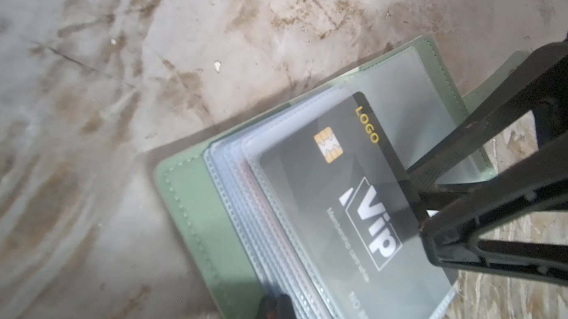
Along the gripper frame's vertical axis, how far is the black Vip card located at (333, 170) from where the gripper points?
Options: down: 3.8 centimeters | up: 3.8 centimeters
up: 3.8 centimeters
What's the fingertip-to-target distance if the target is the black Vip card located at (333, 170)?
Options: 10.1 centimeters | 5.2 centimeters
5.2 centimeters
